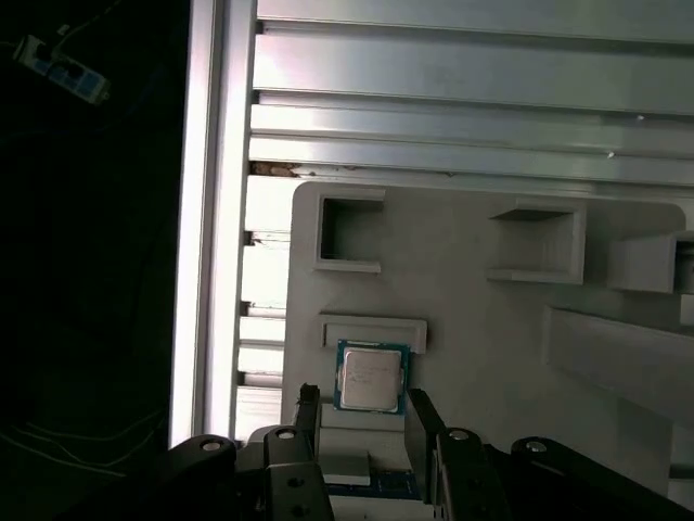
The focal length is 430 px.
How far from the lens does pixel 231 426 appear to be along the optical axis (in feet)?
0.804

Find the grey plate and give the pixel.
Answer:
(466, 315)

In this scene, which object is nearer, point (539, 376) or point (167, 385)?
point (539, 376)

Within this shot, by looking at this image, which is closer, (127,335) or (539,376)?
(539,376)

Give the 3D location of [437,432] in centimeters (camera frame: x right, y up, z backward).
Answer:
(2.6, -4.5, -11.8)

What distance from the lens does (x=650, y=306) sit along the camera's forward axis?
23.6 cm

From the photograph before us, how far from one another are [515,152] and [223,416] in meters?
0.224

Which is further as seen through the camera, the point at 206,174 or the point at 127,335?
the point at 127,335

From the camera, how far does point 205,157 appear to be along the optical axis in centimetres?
24.2

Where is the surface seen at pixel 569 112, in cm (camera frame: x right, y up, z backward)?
(12.7, 8.8, -24.0)

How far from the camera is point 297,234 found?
0.779 ft

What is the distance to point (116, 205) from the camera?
1.076m

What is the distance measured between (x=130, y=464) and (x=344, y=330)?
113.2 centimetres

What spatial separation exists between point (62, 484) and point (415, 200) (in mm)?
1306

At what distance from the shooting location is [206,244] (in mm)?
243

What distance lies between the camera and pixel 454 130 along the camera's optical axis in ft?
0.794

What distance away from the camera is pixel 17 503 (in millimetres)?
1110

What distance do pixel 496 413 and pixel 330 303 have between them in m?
0.110
